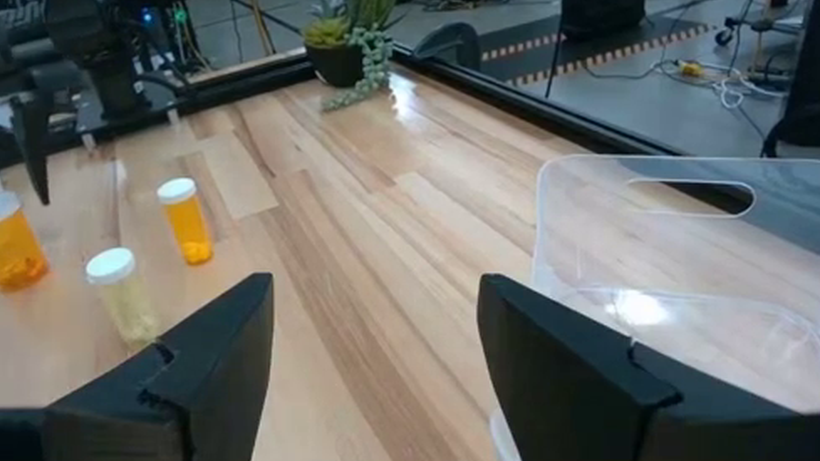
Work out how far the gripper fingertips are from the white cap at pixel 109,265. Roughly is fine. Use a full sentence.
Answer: The distance separating the white cap at pixel 109,265 from the fingertips is 238 mm.
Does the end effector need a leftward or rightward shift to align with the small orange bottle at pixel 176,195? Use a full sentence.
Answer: Measured against the claw, the small orange bottle at pixel 176,195 lies left.
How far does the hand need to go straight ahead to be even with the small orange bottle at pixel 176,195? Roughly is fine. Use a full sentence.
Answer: Only counting the approach direction, the small orange bottle at pixel 176,195 is forward of the fingertip plane by 256 mm.
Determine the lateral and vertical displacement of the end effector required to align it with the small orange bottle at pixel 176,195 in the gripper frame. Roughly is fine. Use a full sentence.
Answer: Aligning the claw with the small orange bottle at pixel 176,195 in the gripper's own frame takes 118 mm to the left and 71 mm down.
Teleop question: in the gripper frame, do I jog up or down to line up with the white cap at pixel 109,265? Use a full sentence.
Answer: For pointing at the white cap at pixel 109,265, the required vertical shift in the end effector's frame is down.
